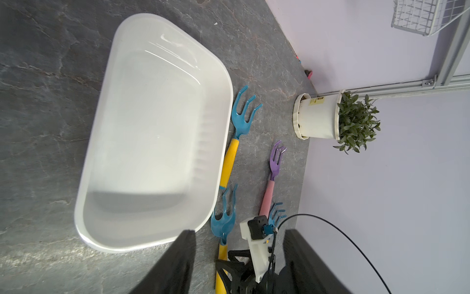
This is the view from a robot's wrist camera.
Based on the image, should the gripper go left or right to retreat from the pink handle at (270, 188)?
left
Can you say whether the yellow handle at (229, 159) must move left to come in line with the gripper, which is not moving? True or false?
False.
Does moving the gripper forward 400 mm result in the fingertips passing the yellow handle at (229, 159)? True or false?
True.
